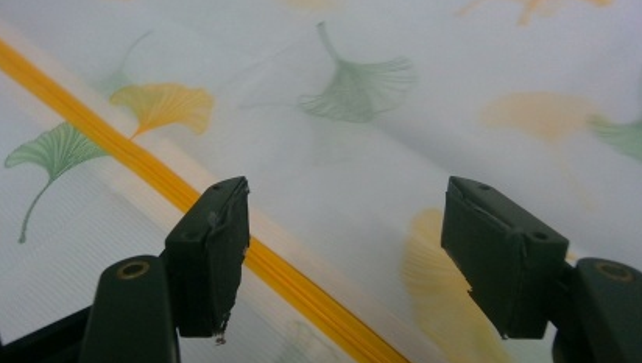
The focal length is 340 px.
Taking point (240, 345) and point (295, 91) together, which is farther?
point (295, 91)

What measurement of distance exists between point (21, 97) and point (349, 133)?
169 millimetres

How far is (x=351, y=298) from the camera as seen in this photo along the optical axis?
0.12 metres

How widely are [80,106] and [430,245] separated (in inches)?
6.98

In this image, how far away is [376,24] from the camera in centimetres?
18.7

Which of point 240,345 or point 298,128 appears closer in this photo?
point 240,345

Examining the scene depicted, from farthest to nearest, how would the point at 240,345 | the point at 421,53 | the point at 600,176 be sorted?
the point at 421,53 > the point at 600,176 > the point at 240,345

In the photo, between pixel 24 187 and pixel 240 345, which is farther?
pixel 24 187

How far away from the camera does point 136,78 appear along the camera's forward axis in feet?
0.57

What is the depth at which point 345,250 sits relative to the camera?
13.0cm

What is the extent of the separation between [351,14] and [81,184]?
0.529 ft

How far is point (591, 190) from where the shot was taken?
0.456 feet

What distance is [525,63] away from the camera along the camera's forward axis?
6.78 inches

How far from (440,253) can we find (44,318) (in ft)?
0.49

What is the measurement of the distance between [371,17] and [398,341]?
0.16 metres

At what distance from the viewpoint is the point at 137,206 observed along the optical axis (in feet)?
0.47

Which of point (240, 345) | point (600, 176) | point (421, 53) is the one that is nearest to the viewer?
point (240, 345)

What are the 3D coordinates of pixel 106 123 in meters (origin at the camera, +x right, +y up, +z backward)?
(-0.103, 0.028, -0.160)

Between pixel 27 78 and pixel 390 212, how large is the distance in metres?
0.20

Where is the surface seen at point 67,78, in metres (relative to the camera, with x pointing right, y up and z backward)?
(-0.133, 0.054, -0.174)

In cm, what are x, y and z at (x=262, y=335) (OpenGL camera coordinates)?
(-2.1, -5.5, -12.0)

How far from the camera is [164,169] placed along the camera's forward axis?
0.491 feet

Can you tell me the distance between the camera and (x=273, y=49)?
0.18m
